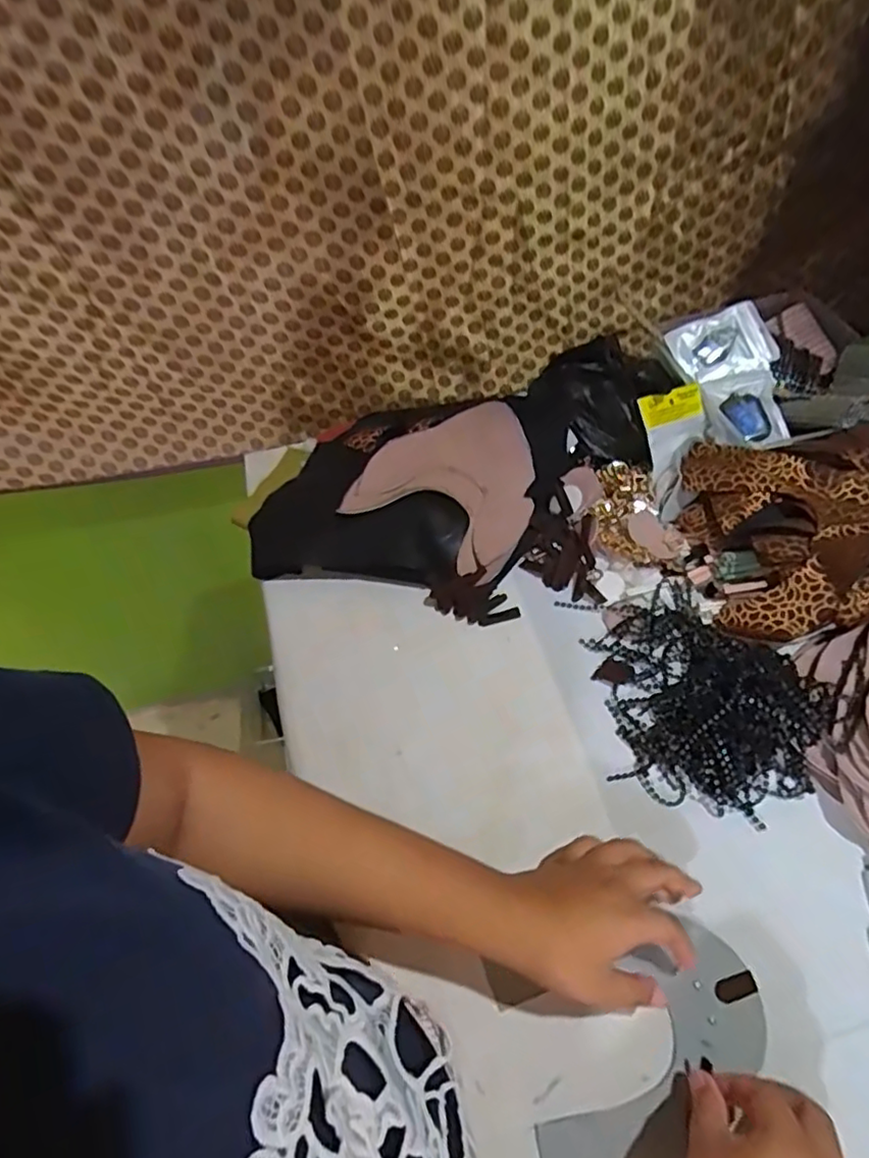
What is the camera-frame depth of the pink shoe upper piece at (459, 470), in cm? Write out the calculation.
Edge pixels: (376, 451), (526, 530)
Actual span across the line of sight ≈ 16.7 cm
Apparent span = √((526 - 376)² + (530 - 451)²) = 170 px
Focal length ≈ 620 px
Depth = focal length · actual span / apparent span = 620 · 16.7 / 170 = 60.9 cm
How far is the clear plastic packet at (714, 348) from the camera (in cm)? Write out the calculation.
Edge pixels: (677, 365), (769, 332)
Actual span across the line of sight ≈ 10.2 cm
Apparent span = √((769 - 677)² + (365 - 332)²) = 98 px
Depth = focal length · actual span / apparent span = 620 · 10.2 / 98 = 64.5 cm
